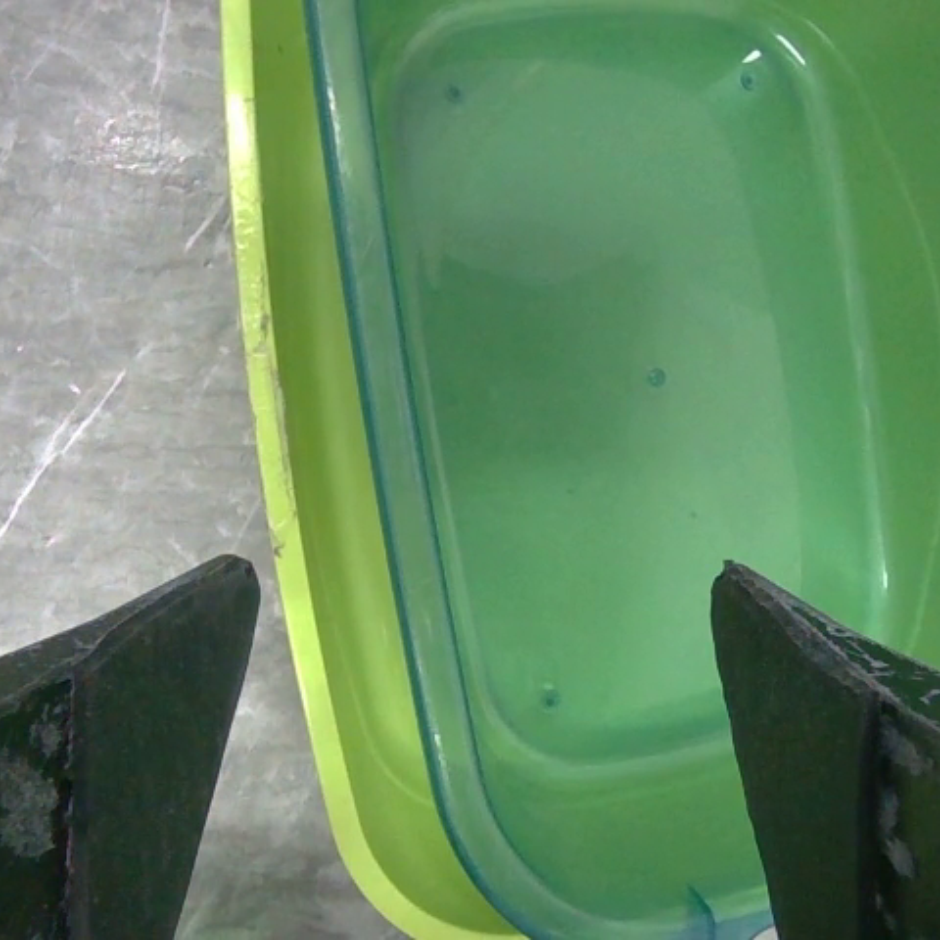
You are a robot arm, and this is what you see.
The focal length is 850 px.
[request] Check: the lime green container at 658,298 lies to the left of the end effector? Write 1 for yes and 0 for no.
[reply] 0
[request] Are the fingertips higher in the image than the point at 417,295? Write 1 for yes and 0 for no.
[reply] 0
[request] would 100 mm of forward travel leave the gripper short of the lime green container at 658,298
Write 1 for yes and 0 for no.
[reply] 1
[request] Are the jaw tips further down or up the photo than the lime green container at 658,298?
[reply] down
